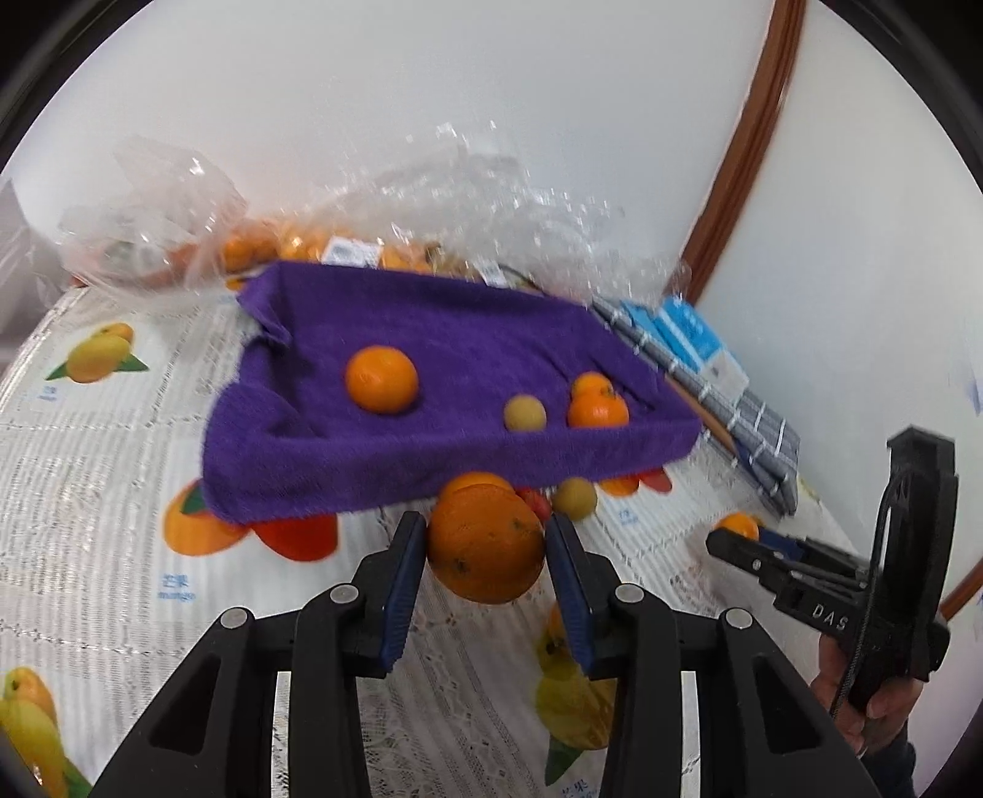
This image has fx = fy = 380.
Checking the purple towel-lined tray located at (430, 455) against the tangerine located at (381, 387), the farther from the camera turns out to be the tangerine.
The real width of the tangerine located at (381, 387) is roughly 0.041 m.
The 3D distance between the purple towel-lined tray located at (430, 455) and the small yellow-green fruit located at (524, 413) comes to 0.083 m.
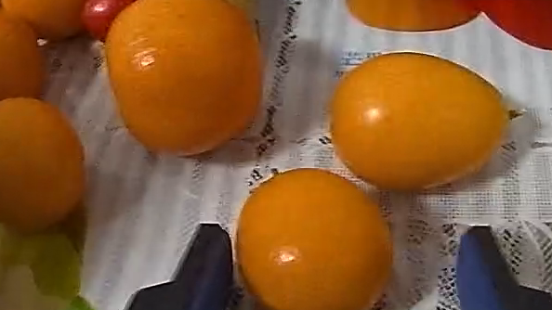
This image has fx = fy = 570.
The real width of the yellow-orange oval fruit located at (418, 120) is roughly 0.039 m.
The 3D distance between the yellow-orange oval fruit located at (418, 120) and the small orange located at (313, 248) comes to 0.037 m.
